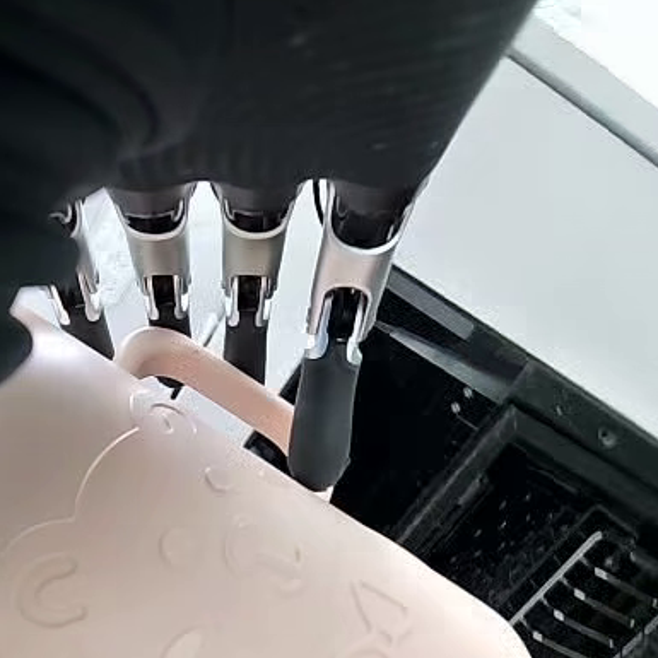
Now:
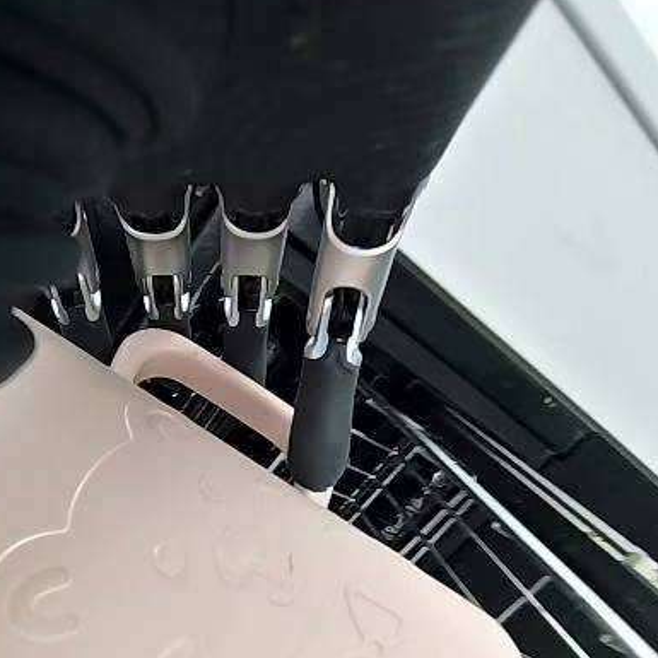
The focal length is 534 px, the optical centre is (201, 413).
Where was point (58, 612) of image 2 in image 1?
moved
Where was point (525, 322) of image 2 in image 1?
out of view
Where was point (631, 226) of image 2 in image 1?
out of view
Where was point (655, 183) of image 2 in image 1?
out of view
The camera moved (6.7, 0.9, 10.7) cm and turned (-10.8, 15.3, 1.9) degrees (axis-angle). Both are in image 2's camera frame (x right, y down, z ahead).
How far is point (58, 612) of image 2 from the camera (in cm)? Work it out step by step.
In image 1: it moved, so can't triangulate
Depth ≈ 7.7 cm
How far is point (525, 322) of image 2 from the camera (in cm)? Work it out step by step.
In image 1: out of view, so can't triangulate
Depth ≈ 23.2 cm
